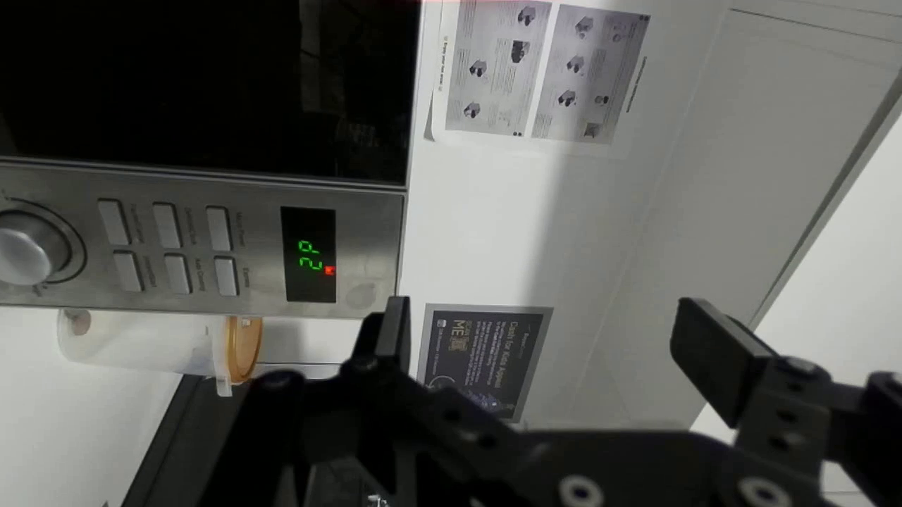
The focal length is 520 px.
Suppose the robot is aiming for the dark display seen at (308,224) but is positioned above the round knob by mistake. To fix this, should it move right or left?
Right.
Seen from the camera, does reaching the dark display from its left put the hand between the round knob and the dark display?
Yes.
Would lifting the microwave seen at (205,115) straight up in the picture leave it on the right side of the image?
No.
Compared with the spot now at the image centre, does the microwave seen at (205,115) slip out of the picture later or earlier when the camera turns left?
Later.
